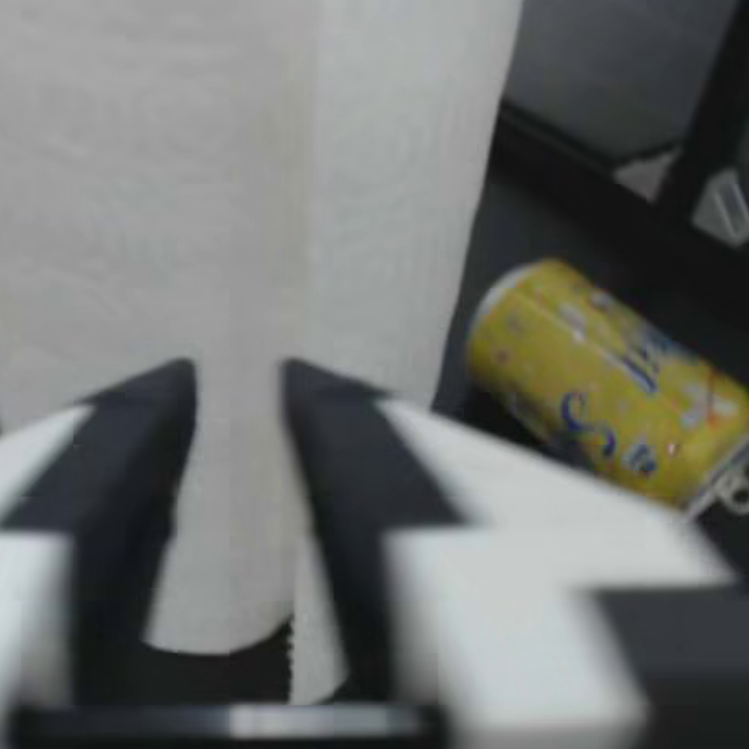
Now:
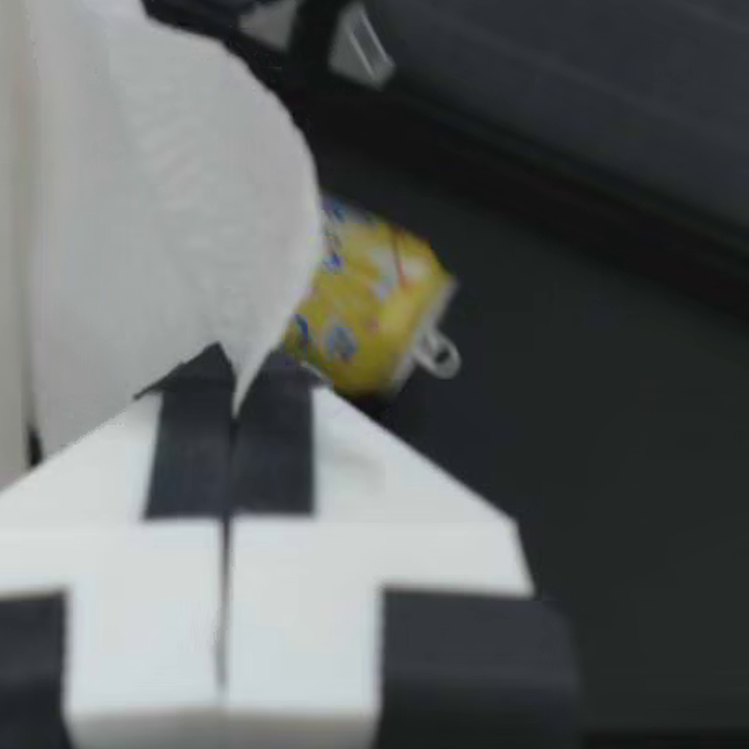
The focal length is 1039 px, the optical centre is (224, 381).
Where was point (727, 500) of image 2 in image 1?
out of view
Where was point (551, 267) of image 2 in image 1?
out of view
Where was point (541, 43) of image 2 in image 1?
out of view
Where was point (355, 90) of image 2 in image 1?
[714, 246]
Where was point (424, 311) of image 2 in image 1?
[728, 449]
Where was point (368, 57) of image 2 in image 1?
[732, 219]
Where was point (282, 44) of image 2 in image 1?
[650, 197]
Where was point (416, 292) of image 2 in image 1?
[721, 430]
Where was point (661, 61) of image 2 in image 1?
out of view
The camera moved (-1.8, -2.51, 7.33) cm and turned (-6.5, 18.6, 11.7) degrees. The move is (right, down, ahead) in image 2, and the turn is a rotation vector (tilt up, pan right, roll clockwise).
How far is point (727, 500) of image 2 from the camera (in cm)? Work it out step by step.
Same point in image 1: out of view, so can't triangulate
Depth by eye ≈ 39.5 cm
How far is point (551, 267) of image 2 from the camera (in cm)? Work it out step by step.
Same point in image 1: out of view, so can't triangulate
Depth by eye ≈ 47.6 cm
